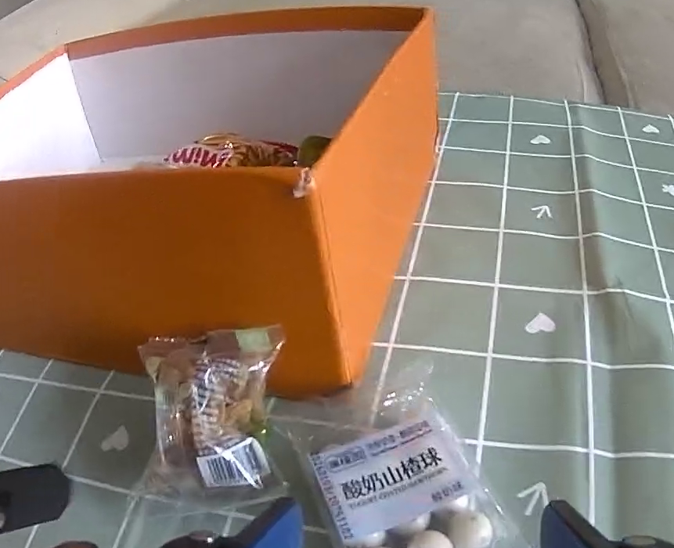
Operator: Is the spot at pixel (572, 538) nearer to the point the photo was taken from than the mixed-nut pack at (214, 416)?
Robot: Yes
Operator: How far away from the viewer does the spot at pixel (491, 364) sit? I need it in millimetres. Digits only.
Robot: 256
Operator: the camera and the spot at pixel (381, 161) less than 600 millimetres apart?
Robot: Yes
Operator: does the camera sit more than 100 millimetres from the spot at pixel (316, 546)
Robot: Yes
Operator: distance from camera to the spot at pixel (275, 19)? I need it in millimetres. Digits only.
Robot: 357
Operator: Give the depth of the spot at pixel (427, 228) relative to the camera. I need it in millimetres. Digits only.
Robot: 339
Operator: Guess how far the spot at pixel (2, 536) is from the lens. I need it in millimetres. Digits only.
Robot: 218
